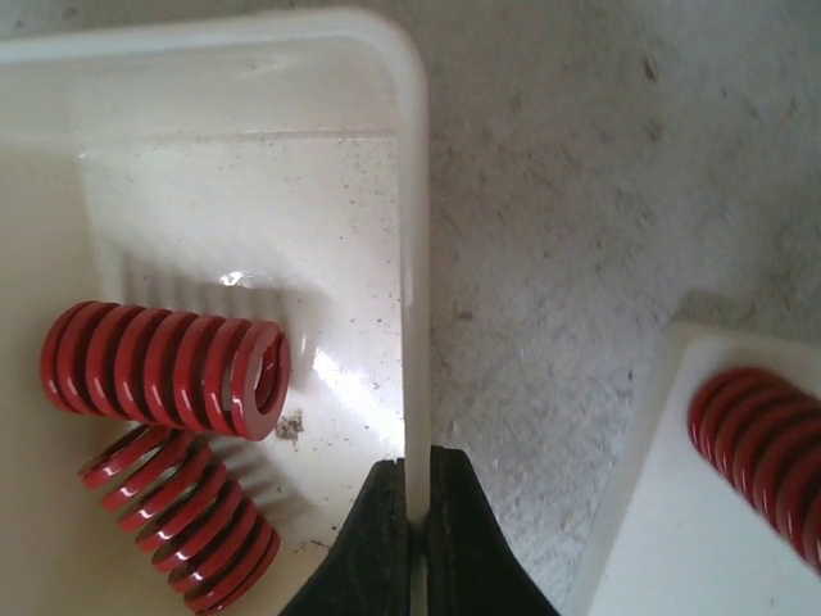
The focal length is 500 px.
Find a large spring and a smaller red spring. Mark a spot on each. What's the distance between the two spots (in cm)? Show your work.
Large spring: at (753, 424), depth ≈ 11.2 cm
Smaller red spring: at (160, 366), depth ≈ 12.3 cm
Gap across the image ≈ 14.1 cm
Depth gap = 12.3 - 11.2 = 1.1 cm
Straight-line distance = sqrt(gap across the image^2 + depth gap^2) = sqrt(14.1^2 + 1.1^2) = 14.1 cm
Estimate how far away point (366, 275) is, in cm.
13.9
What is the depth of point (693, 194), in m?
0.132
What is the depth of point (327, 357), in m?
0.147
